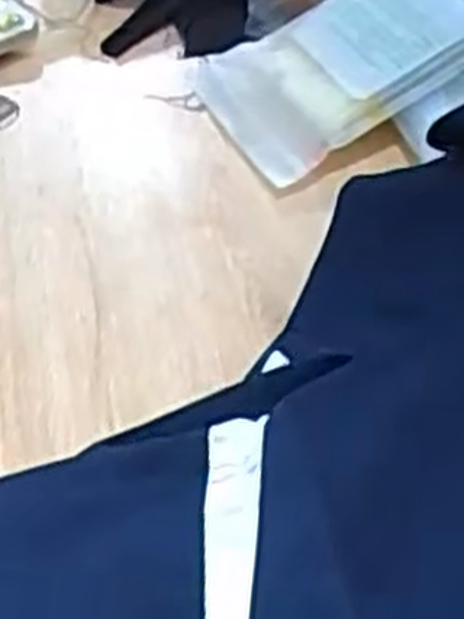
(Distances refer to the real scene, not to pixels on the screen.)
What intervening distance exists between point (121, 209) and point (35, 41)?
0.686 feet

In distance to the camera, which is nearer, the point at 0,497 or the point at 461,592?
the point at 461,592

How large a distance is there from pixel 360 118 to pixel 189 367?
16.4 cm

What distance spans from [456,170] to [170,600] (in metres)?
0.220

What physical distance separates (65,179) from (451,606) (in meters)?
0.301

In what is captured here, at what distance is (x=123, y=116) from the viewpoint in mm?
613

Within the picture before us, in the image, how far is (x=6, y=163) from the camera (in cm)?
58.4

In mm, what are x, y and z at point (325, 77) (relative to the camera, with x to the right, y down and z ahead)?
(49, -121, 576)

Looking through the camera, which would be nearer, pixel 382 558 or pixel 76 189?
pixel 382 558

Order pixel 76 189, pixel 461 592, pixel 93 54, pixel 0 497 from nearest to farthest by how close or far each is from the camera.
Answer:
pixel 461 592, pixel 0 497, pixel 76 189, pixel 93 54

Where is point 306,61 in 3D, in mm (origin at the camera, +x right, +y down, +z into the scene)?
(40, -132, 585)

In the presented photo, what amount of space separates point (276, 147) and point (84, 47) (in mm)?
203

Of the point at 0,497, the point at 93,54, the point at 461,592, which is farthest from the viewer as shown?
the point at 93,54

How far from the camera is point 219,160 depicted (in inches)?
23.01

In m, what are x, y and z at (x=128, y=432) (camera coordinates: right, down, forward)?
(-0.042, 0.049, 0.460)

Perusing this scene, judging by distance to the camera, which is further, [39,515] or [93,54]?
[93,54]

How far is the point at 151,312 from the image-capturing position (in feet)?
1.690

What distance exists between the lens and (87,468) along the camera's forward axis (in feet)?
1.445

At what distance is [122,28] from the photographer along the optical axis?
0.724m

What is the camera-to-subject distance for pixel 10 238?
1.796ft

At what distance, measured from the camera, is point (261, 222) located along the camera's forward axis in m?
0.555

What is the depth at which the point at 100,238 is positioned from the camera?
0.546m

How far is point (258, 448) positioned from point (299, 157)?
0.176 meters
